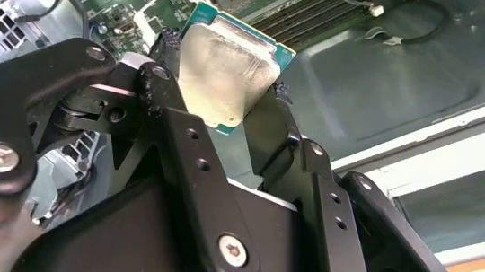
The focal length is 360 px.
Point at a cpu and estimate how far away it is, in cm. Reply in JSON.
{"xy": [226, 68], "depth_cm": 14.4}
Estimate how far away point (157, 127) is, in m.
0.090
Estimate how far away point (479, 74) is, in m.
0.223
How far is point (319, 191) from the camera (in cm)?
9.3
